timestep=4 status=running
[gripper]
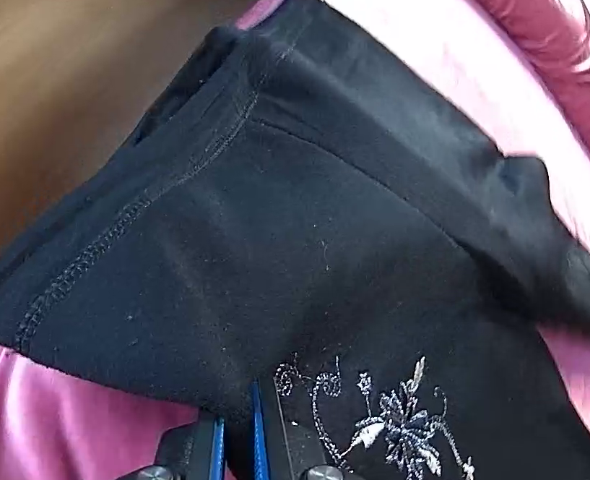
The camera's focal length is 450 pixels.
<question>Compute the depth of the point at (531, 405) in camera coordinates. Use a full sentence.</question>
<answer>Relative to the camera, the point at (531, 405) sits at a depth of 26.3 centimeters.</answer>
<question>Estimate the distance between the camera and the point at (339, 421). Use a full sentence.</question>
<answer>From the viewpoint of this photo, the point at (339, 421) is 16.7 centimeters away.</answer>
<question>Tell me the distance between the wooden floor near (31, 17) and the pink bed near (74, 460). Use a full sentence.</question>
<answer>Between the wooden floor near (31, 17) and the pink bed near (74, 460), the distance is 83.2 centimeters.</answer>
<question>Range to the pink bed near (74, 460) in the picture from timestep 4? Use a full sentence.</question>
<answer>In camera coordinates, the pink bed near (74, 460) in the picture from timestep 4 has a depth of 11.7 centimeters.</answer>
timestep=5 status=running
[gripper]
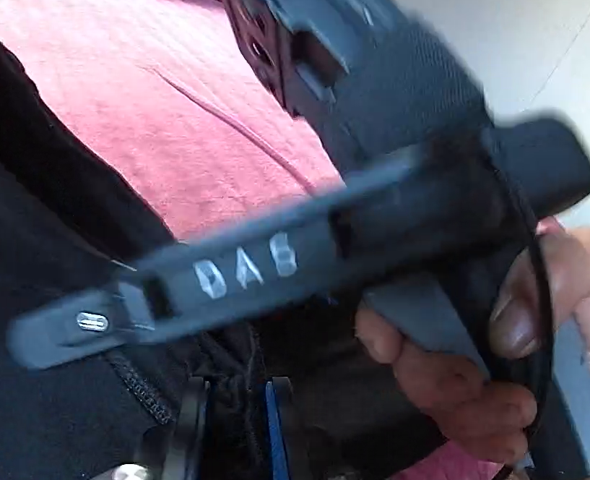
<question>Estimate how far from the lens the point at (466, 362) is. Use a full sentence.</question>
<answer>The point at (466, 362) has a depth from the camera of 10.7 centimeters.</answer>
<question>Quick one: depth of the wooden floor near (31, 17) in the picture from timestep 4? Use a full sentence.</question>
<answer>From where the picture was taken, the wooden floor near (31, 17) in the picture from timestep 4 is about 65.0 centimeters away.</answer>
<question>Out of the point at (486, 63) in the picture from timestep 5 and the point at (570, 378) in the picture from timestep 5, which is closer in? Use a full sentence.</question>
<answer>Comparing the point at (486, 63) in the picture from timestep 5 and the point at (570, 378) in the picture from timestep 5, the smaller distance from the camera belongs to the point at (570, 378) in the picture from timestep 5.</answer>
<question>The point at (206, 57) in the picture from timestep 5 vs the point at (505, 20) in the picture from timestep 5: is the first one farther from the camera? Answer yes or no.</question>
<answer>No</answer>
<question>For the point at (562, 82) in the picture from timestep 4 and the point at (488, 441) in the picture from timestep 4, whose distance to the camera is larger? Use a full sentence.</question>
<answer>Of the point at (562, 82) in the picture from timestep 4 and the point at (488, 441) in the picture from timestep 4, the one sitting further away is the point at (562, 82) in the picture from timestep 4.</answer>
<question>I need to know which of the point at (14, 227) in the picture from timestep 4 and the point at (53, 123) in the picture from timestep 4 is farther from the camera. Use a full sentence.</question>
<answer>Between the point at (14, 227) in the picture from timestep 4 and the point at (53, 123) in the picture from timestep 4, the object deeper in the scene is the point at (53, 123) in the picture from timestep 4.</answer>
